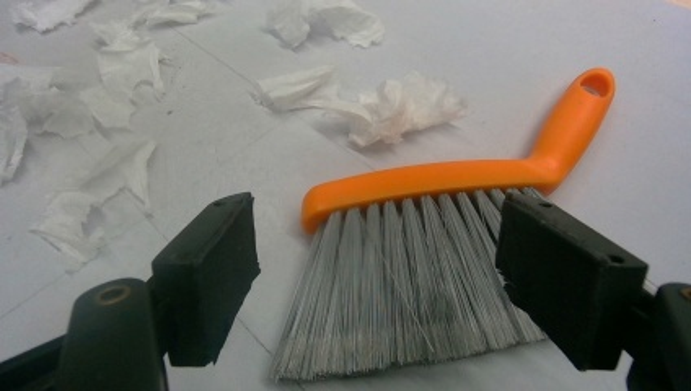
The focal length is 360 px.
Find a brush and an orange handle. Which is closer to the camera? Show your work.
Brush: pixel (401, 303), depth ≈ 12.6 cm
Orange handle: pixel (538, 171), depth ≈ 15.9 cm
Depths: 12.6 < 15.9
Closer: brush
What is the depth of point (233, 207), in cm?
8.8
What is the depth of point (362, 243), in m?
0.14
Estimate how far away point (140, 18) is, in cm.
23.9
